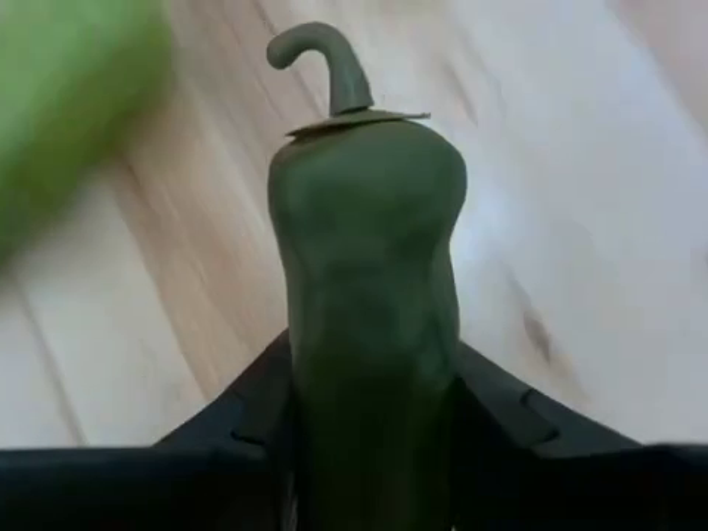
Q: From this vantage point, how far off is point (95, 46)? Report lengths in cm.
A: 13.1
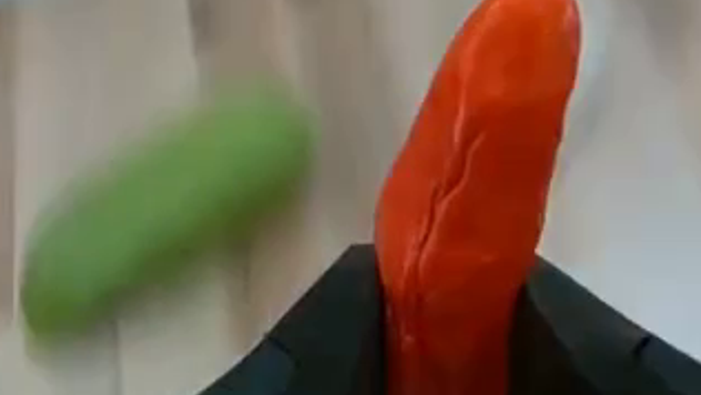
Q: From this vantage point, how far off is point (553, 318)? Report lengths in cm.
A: 8.0
